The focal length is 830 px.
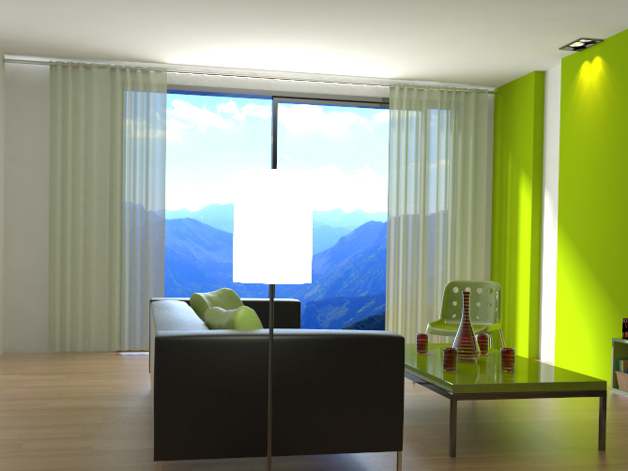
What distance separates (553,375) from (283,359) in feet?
5.35

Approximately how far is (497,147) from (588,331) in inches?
97.8

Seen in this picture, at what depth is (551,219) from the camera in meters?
7.39

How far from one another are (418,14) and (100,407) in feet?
11.1

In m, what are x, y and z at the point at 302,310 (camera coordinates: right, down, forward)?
(-0.19, 1.28, 14.26)

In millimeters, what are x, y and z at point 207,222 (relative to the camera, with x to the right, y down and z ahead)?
(-1773, -208, 14028)

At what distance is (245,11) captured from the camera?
5941 mm

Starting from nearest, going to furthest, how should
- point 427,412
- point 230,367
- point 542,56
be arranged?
point 230,367
point 427,412
point 542,56

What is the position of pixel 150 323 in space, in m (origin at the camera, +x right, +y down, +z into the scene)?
(-0.98, 0.53, 5.02)

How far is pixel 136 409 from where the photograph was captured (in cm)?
495

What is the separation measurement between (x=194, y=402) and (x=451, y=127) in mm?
5614

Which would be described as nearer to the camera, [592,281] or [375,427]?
[375,427]

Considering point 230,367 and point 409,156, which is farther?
point 409,156

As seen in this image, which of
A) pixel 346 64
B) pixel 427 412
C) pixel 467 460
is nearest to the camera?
pixel 467 460

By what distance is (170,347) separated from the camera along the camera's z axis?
3.20m

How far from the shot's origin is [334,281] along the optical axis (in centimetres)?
1427

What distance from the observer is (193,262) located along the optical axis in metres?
14.0

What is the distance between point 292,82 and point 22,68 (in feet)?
7.97

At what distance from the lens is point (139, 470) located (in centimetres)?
359

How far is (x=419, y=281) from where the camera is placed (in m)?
8.15

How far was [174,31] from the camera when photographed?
6525mm

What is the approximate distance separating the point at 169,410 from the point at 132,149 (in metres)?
4.81

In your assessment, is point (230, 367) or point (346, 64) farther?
point (346, 64)
